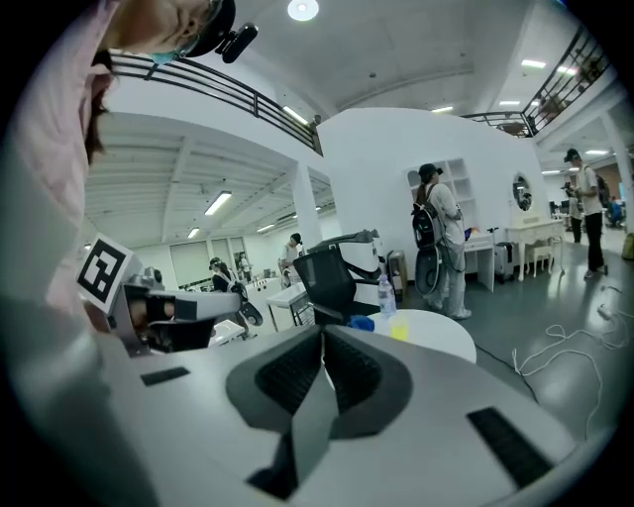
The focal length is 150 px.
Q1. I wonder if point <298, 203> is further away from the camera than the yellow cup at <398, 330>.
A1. yes

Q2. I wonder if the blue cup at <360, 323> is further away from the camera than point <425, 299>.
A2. no

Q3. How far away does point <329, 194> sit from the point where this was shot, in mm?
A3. 4225 millimeters, roughly.

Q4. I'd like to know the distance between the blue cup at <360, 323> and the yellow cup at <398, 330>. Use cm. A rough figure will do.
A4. I'd say 17 centimeters.

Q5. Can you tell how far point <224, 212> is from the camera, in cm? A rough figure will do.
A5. That's 377 centimeters.

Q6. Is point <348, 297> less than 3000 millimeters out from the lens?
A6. yes

